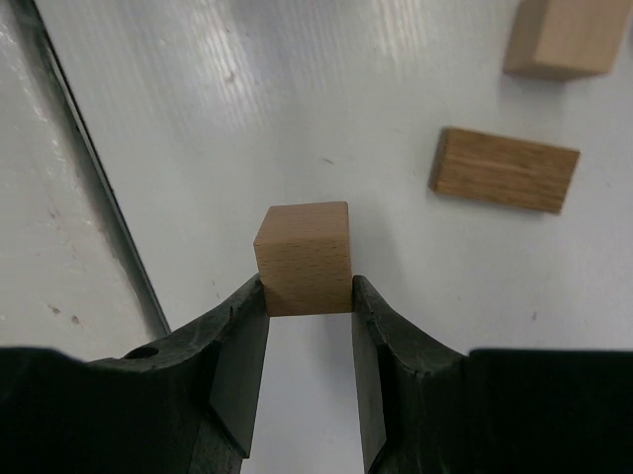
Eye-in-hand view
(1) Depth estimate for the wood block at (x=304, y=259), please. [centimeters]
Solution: 12.7 cm
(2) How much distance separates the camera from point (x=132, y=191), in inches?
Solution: 7.8 in
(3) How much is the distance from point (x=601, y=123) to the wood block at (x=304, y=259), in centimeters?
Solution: 15.7 cm
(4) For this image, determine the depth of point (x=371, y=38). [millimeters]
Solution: 174 mm
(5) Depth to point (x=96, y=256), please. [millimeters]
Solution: 203 mm
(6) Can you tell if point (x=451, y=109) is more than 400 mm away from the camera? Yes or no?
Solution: no
